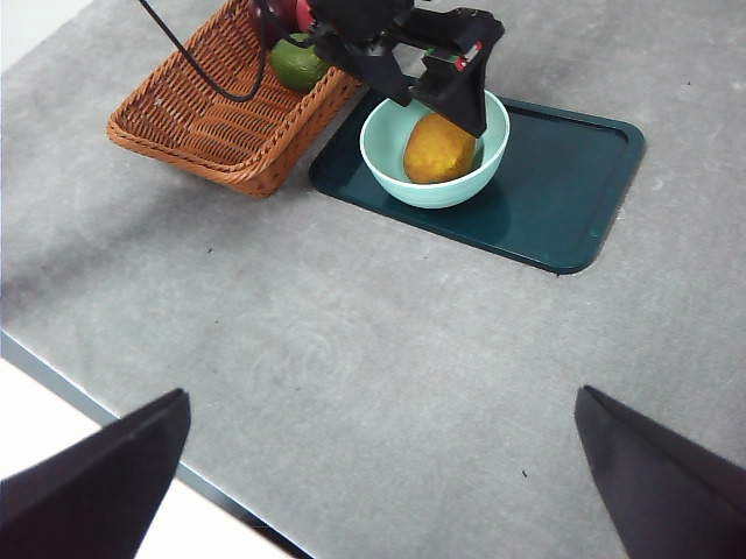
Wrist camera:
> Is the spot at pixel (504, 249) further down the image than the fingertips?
No.
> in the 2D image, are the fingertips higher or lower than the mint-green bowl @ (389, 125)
In the 2D image, the fingertips appear lower than the mint-green bowl @ (389, 125).
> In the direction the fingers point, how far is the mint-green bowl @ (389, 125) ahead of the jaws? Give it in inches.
It's 14.4 in.
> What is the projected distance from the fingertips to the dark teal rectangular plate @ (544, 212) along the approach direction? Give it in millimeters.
It's 313 mm.
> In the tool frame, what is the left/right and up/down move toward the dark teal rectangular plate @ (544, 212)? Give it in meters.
The gripper should go 0.132 m to the right and 0.033 m down.
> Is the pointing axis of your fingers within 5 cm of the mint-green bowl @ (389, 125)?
yes
